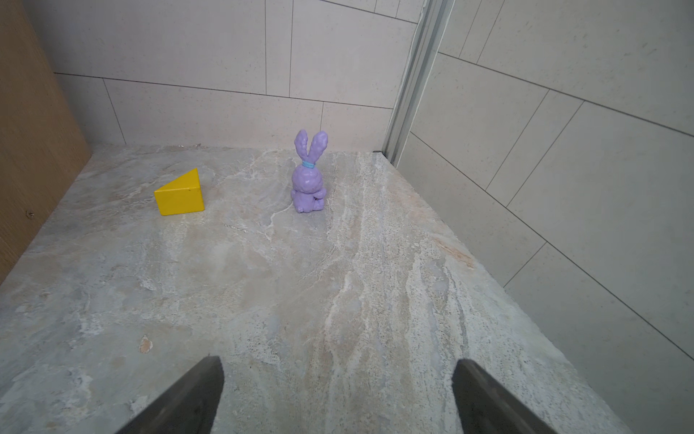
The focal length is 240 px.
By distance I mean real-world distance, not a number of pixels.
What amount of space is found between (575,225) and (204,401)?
0.334m

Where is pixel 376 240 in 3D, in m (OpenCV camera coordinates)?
(0.047, 0.016, 0.300)

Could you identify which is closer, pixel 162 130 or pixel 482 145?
pixel 482 145

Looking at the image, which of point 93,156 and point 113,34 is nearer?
point 113,34

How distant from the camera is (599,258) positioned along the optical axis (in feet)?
0.754

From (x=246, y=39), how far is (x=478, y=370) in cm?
43.5

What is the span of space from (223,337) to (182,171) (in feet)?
0.816

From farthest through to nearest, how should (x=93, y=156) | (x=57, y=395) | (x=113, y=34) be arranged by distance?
(x=93, y=156) > (x=113, y=34) > (x=57, y=395)

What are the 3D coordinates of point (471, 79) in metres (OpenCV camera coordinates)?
(0.192, -0.196, 0.348)

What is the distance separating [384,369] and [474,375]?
12.4 cm

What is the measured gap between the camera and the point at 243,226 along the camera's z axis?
27.8 cm

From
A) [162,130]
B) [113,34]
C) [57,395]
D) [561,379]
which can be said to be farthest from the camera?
[162,130]

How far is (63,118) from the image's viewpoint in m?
0.280

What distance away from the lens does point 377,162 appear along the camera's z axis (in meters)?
0.464

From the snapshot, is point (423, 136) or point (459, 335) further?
point (423, 136)

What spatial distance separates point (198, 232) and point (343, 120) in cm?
31.6

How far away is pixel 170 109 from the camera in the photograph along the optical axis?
36.9 centimetres

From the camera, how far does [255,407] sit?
16.0 centimetres

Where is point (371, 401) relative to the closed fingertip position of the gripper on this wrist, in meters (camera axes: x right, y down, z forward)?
(0.023, 0.066, 0.078)

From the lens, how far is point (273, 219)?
11.65 inches

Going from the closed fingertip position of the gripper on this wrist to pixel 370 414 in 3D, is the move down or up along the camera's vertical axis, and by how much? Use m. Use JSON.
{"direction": "down", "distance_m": 0.070}

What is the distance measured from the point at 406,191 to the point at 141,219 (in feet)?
1.179

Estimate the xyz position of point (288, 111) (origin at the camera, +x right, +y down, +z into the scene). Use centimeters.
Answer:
(-8.5, -18.5, 41.9)

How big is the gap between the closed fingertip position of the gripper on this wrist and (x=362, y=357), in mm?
111

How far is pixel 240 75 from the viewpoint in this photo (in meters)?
0.371

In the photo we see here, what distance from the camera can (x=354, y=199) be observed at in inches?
14.07

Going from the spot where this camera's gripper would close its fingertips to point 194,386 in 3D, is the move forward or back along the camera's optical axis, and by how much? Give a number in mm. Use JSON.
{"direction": "back", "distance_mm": 19}
